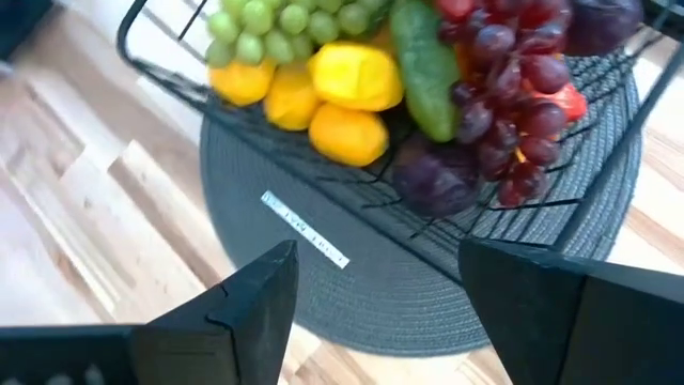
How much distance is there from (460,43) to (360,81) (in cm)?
6.6

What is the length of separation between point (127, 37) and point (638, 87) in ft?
1.607

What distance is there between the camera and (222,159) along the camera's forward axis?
328 millimetres

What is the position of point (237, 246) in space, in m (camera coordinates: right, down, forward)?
(-0.100, 0.048, 0.311)

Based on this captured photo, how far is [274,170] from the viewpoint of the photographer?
31.6cm

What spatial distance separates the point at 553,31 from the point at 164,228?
34.0 centimetres

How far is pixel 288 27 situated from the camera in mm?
225

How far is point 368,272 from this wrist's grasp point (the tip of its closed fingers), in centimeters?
18.2

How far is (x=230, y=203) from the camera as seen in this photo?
31.9 cm

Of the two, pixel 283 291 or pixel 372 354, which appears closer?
pixel 283 291

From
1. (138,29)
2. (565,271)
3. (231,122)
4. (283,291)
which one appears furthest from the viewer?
(138,29)

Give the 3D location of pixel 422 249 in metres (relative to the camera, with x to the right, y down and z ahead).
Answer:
(0.059, 0.046, 0.280)

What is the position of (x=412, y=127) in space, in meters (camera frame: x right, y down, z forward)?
(0.054, -0.056, 0.299)

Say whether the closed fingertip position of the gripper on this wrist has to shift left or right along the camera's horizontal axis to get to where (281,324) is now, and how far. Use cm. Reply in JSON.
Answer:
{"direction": "left", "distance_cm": 2.7}

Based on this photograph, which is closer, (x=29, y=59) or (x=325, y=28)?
(x=325, y=28)

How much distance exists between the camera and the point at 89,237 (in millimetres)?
344

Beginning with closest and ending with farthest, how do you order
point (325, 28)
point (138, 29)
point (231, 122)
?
point (325, 28), point (231, 122), point (138, 29)

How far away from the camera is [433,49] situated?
0.690 ft

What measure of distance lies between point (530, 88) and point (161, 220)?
324 mm

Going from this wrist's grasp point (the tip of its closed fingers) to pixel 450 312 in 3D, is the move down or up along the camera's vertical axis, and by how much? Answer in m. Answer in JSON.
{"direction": "down", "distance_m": 0.074}

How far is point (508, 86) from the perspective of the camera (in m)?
0.177

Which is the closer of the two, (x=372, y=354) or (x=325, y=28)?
(x=325, y=28)

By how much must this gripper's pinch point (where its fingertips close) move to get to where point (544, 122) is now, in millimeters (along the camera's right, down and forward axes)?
(88, -54, 66)

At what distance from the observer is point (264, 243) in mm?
306

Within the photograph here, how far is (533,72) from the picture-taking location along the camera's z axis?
0.169m

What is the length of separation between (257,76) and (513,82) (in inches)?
6.91

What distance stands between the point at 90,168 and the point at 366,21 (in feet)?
1.056
